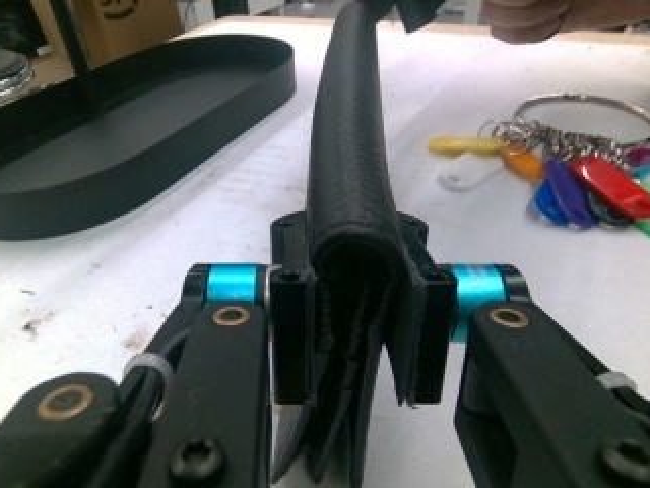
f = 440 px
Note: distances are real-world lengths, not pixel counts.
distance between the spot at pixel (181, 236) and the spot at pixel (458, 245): 14.0 cm.
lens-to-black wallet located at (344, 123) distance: 11.7 cm.
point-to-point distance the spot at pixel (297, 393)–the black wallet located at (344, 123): 6.9 cm.
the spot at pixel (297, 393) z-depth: 8.7 cm.
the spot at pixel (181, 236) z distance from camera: 23.0 cm.
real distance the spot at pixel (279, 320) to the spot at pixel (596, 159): 22.9 cm.
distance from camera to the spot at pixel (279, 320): 8.1 cm.
